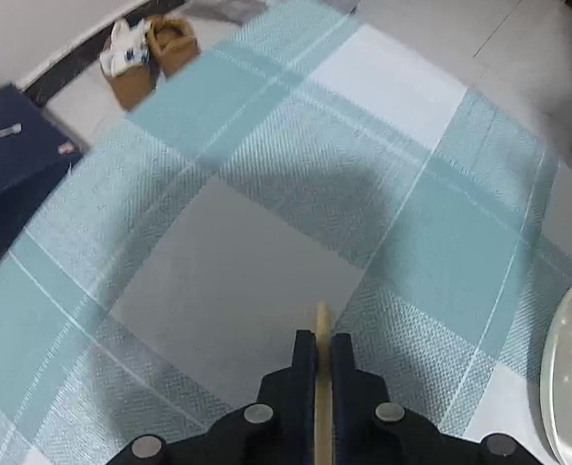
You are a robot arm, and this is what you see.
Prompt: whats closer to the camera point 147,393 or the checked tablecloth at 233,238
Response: Point 147,393

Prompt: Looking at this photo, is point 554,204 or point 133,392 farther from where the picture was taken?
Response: Point 554,204

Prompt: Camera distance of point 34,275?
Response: 125 mm

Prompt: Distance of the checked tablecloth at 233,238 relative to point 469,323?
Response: 103 mm

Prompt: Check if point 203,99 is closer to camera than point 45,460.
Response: No

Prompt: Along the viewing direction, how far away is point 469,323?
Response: 133 mm

